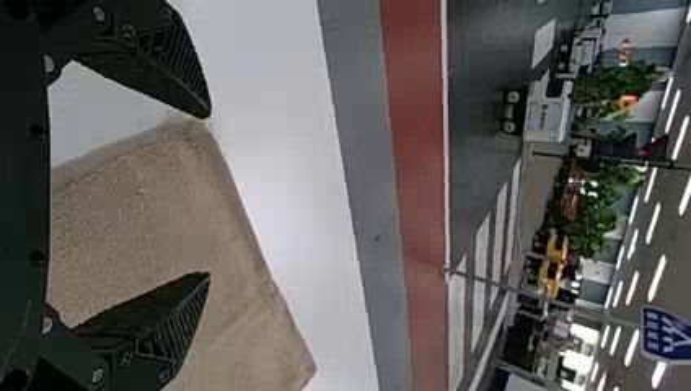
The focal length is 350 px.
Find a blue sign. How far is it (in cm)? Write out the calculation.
Position in the image: (665, 329)
Edge pixels: (665, 311), (665, 360)
Size in pixels = 360 - 311 = 49 px
True size: about 33.5 cm
Depth = focal length * true size / size in pixels = 350 * 33.5 / 49 = 239.3 cm
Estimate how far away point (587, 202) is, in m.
8.568
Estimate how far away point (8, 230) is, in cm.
8.7
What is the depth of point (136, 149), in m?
0.219
